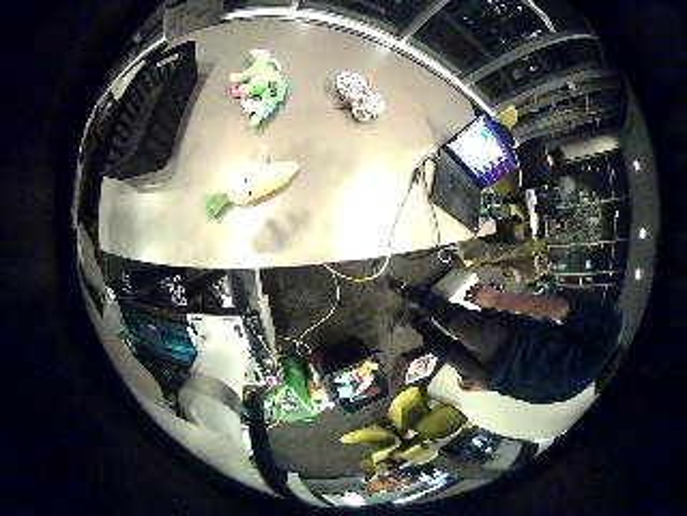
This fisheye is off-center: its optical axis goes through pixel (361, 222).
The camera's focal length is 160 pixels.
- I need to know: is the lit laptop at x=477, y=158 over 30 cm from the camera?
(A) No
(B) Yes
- B
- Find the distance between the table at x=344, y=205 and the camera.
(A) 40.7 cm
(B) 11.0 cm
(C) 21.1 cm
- A
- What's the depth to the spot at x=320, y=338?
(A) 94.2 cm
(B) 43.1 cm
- A
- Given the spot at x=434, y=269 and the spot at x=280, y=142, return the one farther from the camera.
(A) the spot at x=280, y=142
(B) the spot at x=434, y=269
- B
